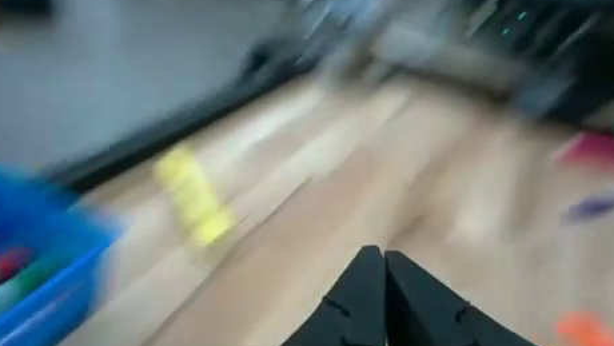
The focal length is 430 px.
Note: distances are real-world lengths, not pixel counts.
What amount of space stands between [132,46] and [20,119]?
3.204 feet

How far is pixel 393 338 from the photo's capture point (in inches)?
3.39

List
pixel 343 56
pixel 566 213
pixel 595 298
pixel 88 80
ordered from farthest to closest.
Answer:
pixel 88 80 > pixel 343 56 > pixel 566 213 > pixel 595 298

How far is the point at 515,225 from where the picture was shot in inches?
15.82

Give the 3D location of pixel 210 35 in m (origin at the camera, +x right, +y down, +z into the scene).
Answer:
(-0.655, -0.943, 3.090)

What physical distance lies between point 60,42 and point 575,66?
2778 mm

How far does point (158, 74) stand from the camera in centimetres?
247.9

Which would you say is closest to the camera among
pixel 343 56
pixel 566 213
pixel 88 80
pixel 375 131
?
pixel 566 213

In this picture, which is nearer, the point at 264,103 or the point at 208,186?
the point at 208,186

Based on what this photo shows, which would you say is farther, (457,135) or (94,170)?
(457,135)

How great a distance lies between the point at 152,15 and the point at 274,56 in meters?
2.972

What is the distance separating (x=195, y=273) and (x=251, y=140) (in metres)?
0.191

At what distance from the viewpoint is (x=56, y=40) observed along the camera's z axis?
8.639 ft

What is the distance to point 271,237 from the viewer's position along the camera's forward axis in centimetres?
34.9

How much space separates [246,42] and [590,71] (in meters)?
2.779

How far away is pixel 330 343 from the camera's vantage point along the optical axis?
0.060m

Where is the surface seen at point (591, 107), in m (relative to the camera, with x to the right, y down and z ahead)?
(0.394, -0.091, 0.564)

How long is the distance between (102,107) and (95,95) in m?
0.125

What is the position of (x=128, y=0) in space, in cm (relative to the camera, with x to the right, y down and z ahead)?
(-131.5, -127.9, 340.1)

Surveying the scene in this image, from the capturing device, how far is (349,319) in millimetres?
67

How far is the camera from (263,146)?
461 mm

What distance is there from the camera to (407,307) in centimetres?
7.6

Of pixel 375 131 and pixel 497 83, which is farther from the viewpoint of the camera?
pixel 497 83
